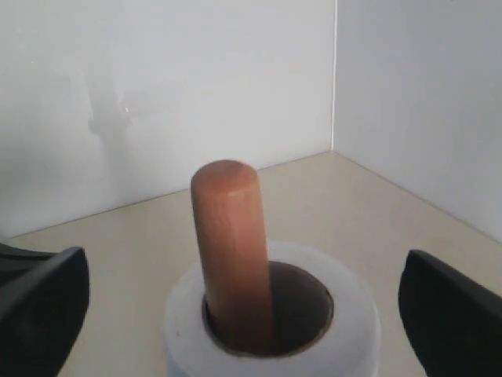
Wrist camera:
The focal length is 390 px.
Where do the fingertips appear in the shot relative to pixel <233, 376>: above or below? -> above
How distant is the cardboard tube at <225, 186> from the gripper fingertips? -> 1.2 in
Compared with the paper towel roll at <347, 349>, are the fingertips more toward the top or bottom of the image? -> top
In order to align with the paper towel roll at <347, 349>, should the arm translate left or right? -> right
